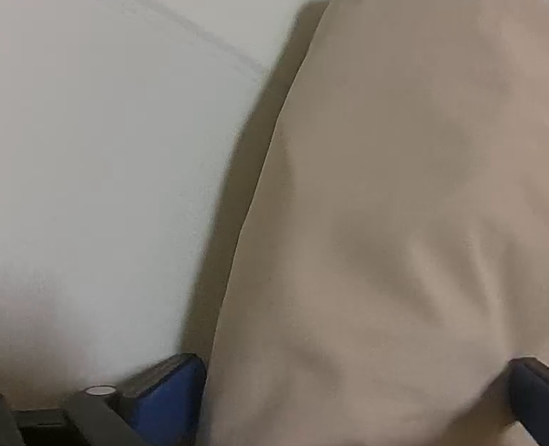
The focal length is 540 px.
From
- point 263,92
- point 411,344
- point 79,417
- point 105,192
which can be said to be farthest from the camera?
point 263,92

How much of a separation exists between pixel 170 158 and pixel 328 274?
0.063m

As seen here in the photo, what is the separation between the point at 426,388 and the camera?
0.123 m

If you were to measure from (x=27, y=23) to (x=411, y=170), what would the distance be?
118 mm

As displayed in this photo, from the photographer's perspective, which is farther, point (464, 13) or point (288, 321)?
point (464, 13)

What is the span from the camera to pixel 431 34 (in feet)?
0.514

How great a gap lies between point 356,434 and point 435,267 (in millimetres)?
46

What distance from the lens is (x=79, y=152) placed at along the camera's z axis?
0.471ft

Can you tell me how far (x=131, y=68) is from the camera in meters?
0.158

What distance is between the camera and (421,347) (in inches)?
4.94

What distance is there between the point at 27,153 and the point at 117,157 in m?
0.027

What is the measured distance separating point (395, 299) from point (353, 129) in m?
0.050

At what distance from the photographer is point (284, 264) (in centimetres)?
13.6

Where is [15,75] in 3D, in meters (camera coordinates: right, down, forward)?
(-0.074, -0.041, 0.134)

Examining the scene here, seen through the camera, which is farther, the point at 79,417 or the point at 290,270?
the point at 290,270

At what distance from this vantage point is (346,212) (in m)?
0.139

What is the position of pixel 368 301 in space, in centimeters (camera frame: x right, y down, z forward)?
(2.3, 1.9, 12.9)

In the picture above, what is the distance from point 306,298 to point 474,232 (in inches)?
1.83

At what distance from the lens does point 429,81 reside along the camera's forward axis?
0.150 m

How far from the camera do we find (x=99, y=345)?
137mm

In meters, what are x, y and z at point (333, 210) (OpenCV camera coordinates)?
(0.015, -0.003, 0.140)

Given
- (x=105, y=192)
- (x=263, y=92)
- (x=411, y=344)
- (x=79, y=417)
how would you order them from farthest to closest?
(x=263, y=92), (x=105, y=192), (x=411, y=344), (x=79, y=417)

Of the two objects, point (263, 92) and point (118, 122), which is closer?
point (118, 122)
